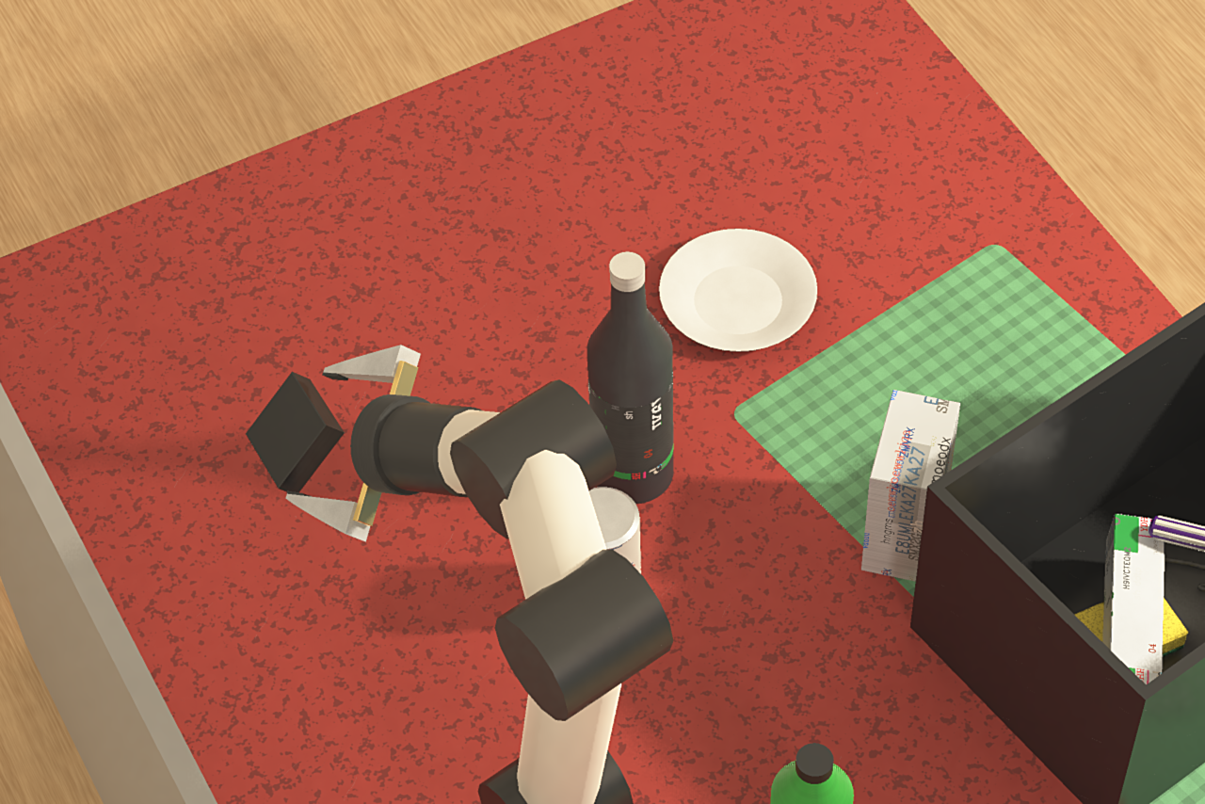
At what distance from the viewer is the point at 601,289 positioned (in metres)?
2.659

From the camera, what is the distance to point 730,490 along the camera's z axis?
2.511m

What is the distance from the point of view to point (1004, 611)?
223.9 centimetres

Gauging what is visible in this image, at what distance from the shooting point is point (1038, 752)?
232.5cm

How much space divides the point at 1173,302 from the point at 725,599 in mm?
1250

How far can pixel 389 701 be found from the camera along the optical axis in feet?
7.819

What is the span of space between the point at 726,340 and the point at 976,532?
46.5 cm

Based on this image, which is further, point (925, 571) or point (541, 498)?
point (925, 571)

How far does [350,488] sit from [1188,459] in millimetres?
783

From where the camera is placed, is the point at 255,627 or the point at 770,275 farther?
the point at 770,275

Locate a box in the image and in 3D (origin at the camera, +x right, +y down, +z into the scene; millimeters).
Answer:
[1134, 596], at (463, 169, 2340)

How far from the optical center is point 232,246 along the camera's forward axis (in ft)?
8.877

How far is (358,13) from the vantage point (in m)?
3.830

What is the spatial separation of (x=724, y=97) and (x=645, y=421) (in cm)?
53.4

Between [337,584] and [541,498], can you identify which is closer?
[541,498]

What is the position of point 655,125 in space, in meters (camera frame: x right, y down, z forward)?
(0.055, -0.286, 2.789)

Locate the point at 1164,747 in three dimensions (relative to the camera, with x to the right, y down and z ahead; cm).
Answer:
(46.4, 28.5, 222.3)

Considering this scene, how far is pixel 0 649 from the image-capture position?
10.521ft
